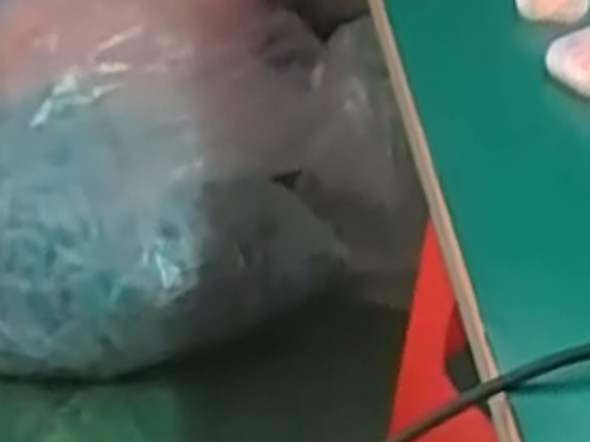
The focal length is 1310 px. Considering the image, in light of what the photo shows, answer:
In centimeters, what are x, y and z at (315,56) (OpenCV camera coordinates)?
(2.1, -16.8, 133.4)

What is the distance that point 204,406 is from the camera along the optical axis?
1.39 meters

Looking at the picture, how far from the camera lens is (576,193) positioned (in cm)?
60.9

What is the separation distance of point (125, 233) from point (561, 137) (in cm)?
71.5

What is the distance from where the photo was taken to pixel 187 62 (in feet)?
4.61

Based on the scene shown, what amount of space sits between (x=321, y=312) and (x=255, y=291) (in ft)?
0.26

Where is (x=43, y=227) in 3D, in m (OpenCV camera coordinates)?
(-0.246, 0.006, 1.316)

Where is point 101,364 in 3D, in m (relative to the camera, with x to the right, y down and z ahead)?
(-0.198, 0.148, 1.372)

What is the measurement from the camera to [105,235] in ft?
4.08

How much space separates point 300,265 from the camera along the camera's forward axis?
1385mm

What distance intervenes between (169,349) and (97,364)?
0.08 m

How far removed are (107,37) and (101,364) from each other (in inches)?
13.31

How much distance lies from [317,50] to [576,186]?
76.8 cm

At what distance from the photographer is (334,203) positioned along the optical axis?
136.3cm

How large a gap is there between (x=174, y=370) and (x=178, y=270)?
6.52 inches

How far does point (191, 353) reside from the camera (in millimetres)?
1365

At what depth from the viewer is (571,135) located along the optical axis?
1.899ft

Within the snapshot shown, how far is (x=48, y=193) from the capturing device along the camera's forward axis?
1.31 m
